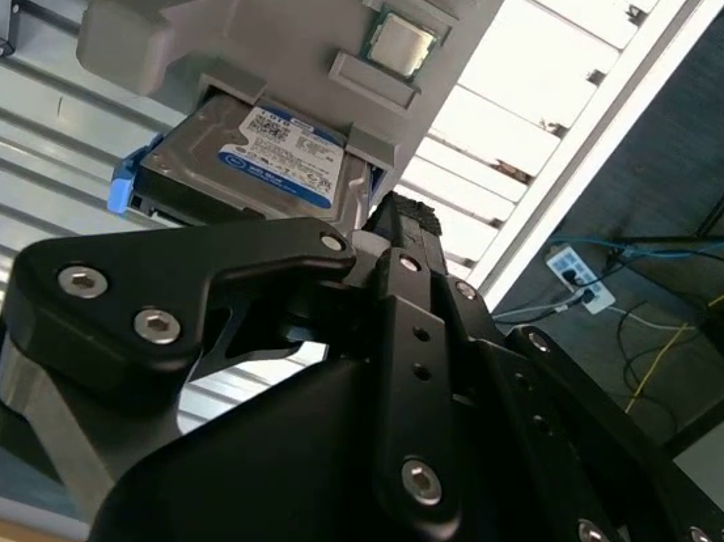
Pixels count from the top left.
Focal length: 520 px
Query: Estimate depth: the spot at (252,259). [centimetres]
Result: The depth is 9.9 cm.
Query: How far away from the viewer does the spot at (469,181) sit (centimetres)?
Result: Maybe 37.3 cm.
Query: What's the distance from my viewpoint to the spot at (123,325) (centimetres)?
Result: The spot at (123,325) sits about 7.2 cm away.
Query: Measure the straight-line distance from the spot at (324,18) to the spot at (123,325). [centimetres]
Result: Somewhere around 28.6 cm.
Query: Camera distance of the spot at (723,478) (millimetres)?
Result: 1546 mm.
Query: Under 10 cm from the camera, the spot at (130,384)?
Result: Yep.
